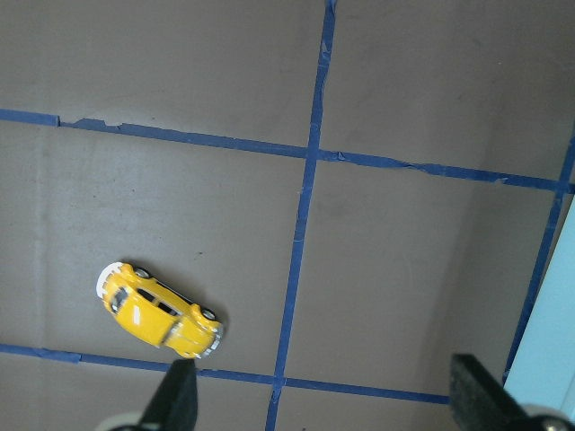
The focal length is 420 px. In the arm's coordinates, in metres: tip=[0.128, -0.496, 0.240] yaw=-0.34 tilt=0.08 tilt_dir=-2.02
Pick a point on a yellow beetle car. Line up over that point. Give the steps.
Yellow beetle car: at (154, 313)
Where the gripper would land: (304, 233)
Error right in the image ≈ -0.144 m
Error up in the image ≈ -0.073 m
Image right, in the arm's axes = (cos(yaw), sin(yaw)) = (cos(-0.34), sin(-0.34)) = (0.943, -0.333)
Image up, in the arm's axes = (-sin(yaw), cos(yaw)) = (0.333, 0.943)
Move = error right × image right + error up × image up = -0.144 × (0.943, -0.333) + (-0.073) × (0.333, 0.943) = (-0.160, -0.021) m
New position = tip + move = (0.128, -0.496) + (-0.160, -0.021) = (-0.032, -0.517) m
Distance to move = √((-0.160)² + (-0.021)²) = 0.161 m
Lined up before moving (within 0.02 m)? 0.161 ≥ 0.02, so no
